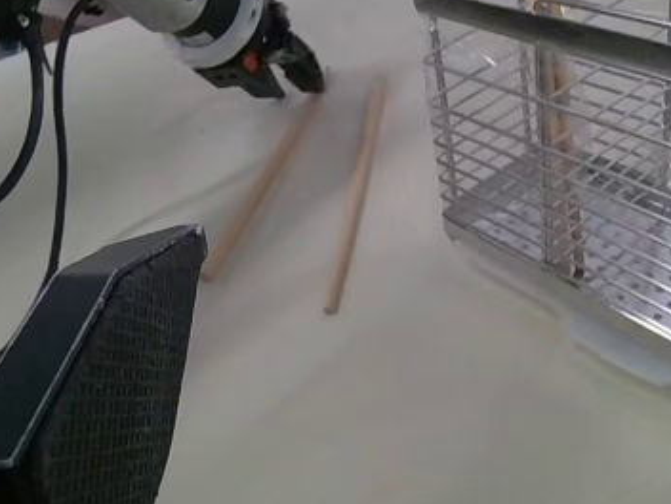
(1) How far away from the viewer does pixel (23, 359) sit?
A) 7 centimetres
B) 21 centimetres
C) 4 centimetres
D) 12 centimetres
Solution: A)
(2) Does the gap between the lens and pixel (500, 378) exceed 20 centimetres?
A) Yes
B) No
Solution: A)
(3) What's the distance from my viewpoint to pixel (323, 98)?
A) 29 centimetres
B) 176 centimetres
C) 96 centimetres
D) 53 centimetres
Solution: D)
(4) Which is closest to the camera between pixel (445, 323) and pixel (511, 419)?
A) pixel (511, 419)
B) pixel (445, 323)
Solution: A)
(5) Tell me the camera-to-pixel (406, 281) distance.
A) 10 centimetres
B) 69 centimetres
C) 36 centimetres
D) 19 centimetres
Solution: C)
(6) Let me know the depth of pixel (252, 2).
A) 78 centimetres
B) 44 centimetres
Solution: B)
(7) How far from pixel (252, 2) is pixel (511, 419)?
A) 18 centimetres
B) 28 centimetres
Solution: B)
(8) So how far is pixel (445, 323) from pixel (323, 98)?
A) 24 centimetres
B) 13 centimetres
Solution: A)
